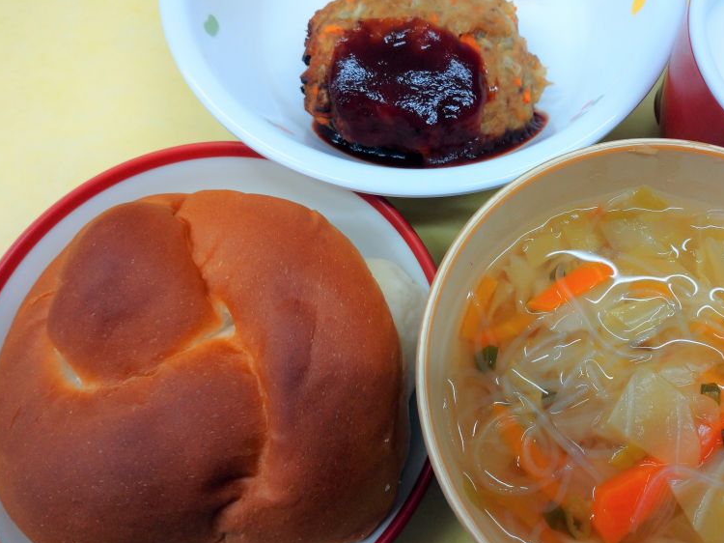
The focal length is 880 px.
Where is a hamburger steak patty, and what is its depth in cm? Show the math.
Position in the image: (421, 73)
Endpoints: (305, 58), (544, 87)
Span in pixels = √((544 - 305)² + (87 - 58)²) = 241 px
Physical span ≈ 7.4 cm
Distance from the camera = focal length · physical span / span in pixels = 880 · 7.4 / 241 = 27.0 cm
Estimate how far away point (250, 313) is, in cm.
21.5
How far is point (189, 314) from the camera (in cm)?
21.2
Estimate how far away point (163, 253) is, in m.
0.22
